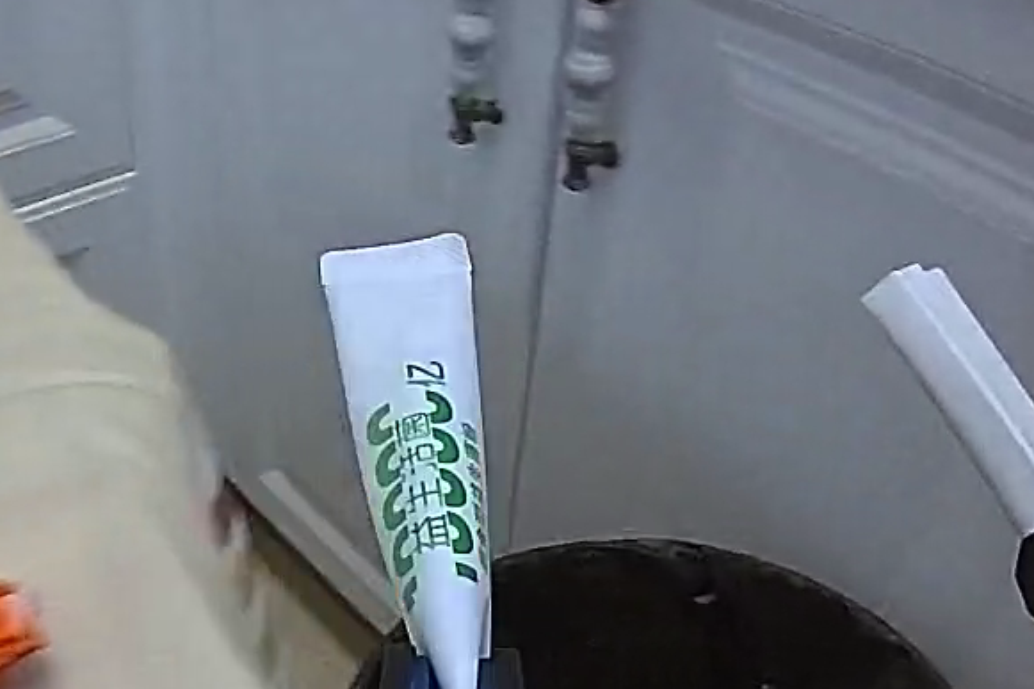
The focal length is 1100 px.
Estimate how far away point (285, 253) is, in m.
0.768
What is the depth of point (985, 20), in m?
0.341
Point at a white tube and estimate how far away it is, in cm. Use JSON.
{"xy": [397, 305], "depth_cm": 16.7}
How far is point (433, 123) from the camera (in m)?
0.593
